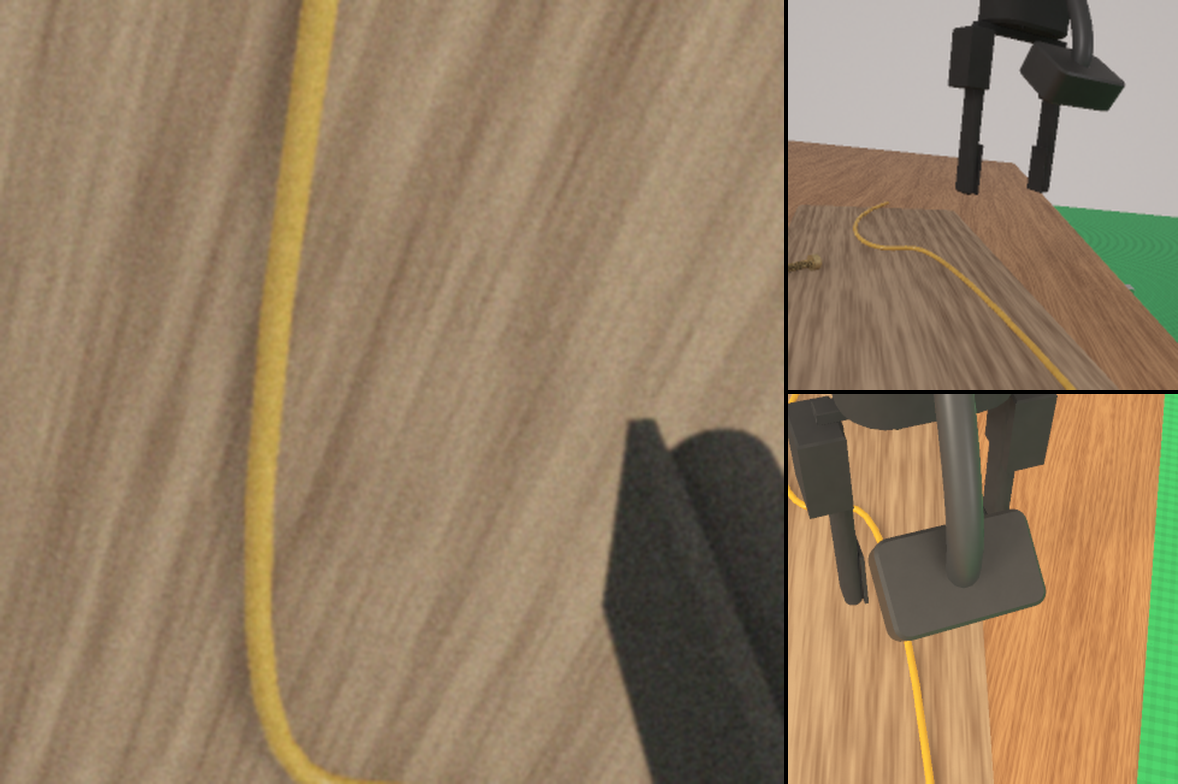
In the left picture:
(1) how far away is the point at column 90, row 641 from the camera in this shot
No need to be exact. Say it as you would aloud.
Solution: Ten inches
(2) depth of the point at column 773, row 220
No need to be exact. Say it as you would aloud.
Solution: Eight inches
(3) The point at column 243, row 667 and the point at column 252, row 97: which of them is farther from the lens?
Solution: The point at column 243, row 667
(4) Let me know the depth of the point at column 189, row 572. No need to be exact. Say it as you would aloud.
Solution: Nine inches
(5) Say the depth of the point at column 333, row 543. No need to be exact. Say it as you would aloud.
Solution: Nine inches
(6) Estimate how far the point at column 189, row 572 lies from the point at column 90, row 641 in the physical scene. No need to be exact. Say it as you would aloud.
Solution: One inch
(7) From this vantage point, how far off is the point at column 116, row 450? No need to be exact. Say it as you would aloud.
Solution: Nine inches
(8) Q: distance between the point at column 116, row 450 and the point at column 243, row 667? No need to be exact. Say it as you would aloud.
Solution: Two inches
